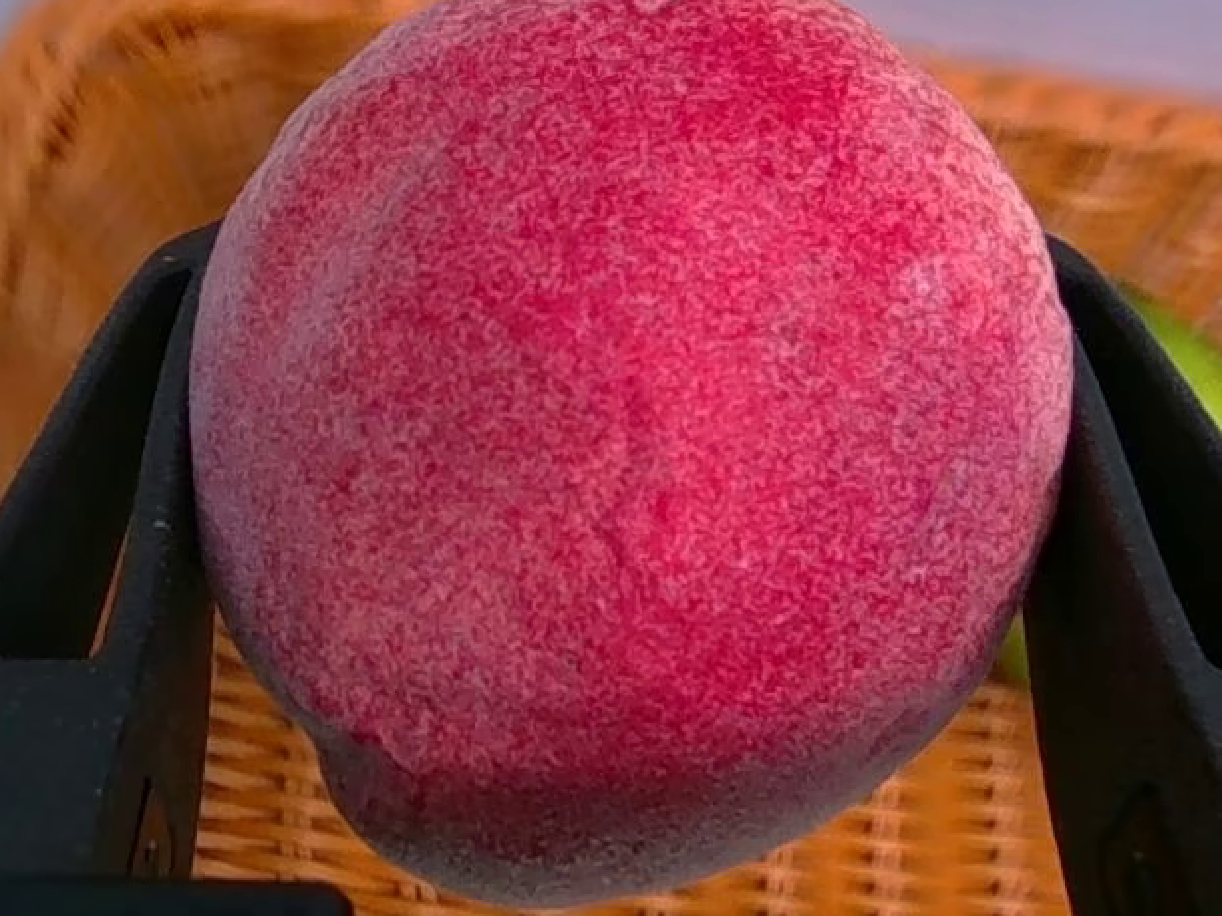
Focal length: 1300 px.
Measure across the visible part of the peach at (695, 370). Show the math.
Real size ≈ 6.8 cm
Endpoints: (243, 646), (1010, 179)
Size in pixels = √((1010 − 243)² + (646 − 179)²) = 898 px
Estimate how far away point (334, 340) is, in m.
0.091
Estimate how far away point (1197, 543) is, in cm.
9.7
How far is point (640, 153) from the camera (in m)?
0.090
